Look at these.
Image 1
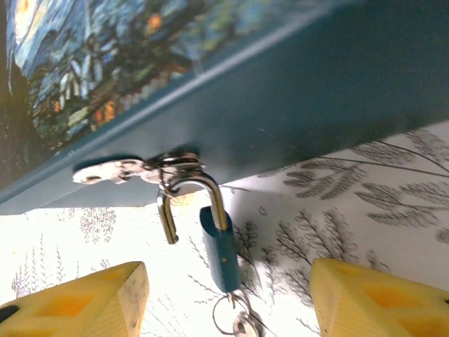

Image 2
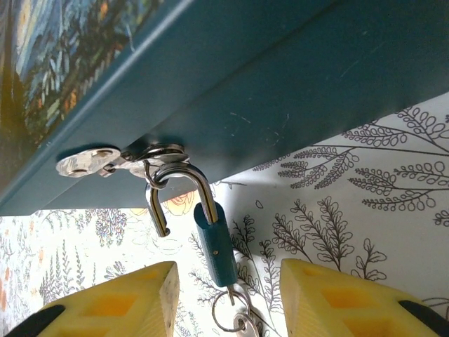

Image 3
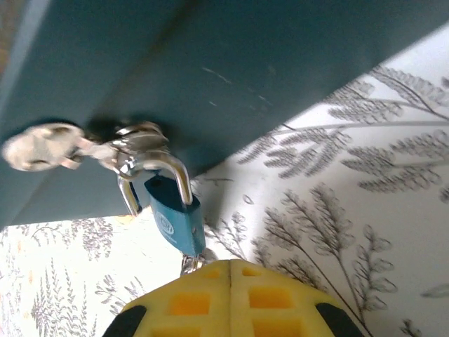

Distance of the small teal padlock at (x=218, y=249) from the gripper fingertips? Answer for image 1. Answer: It's 0.9 cm.
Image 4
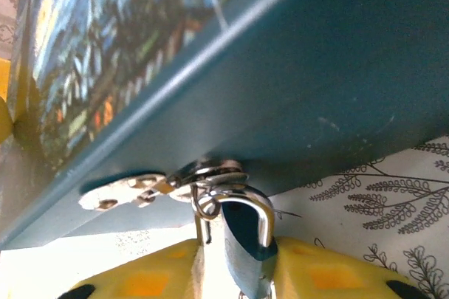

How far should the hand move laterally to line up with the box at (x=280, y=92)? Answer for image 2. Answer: It's 1.1 cm to the right.
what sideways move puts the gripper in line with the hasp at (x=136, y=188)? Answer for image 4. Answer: Close to 2.1 cm to the left.
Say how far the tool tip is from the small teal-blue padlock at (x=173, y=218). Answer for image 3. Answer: My estimate: 2.7 cm.
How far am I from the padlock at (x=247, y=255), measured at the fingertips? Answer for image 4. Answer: Around 1.1 cm, I'd say.
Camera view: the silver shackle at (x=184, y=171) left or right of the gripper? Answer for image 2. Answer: left
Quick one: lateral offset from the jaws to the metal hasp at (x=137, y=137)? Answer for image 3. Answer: My estimate is 2.5 cm to the left.
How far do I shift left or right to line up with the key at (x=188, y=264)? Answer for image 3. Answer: For the key at (x=188, y=264): 1.8 cm to the left.
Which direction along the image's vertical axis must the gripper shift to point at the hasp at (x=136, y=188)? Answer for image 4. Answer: Go up.
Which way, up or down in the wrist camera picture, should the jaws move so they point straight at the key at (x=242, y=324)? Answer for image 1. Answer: Down.
